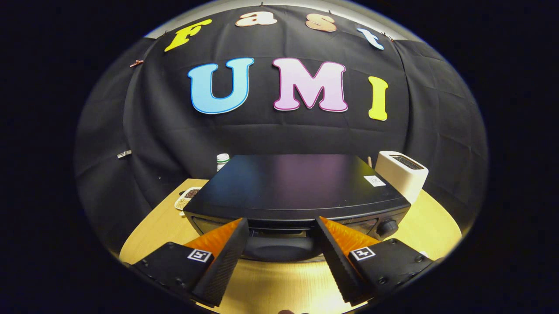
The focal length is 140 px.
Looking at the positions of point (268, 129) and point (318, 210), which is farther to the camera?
point (268, 129)

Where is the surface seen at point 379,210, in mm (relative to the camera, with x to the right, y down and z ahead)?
(118, 68, 137)

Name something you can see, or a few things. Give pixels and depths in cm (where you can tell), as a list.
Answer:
- dark curved door handle (277, 248): 11.6 cm
- light wooden counter (279, 283)
- round black knob (388, 226): 14.3 cm

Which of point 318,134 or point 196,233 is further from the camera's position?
point 318,134

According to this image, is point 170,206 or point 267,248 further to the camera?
point 170,206

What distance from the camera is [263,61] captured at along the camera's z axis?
0.492 meters

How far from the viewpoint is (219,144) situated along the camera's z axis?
62.0 centimetres

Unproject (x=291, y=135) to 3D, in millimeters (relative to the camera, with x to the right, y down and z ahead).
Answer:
(36, -145, 651)

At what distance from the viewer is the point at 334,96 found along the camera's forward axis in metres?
0.595

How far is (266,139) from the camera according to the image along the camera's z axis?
25.42 inches

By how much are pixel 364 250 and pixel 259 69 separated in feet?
2.376

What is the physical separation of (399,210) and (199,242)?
0.763 feet

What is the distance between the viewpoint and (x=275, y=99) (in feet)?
1.900

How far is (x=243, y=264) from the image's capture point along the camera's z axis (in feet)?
0.714

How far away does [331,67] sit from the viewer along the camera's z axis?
1.732 feet

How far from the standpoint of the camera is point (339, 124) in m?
0.653

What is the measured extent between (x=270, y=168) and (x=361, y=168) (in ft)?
0.575

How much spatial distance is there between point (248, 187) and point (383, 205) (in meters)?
0.190
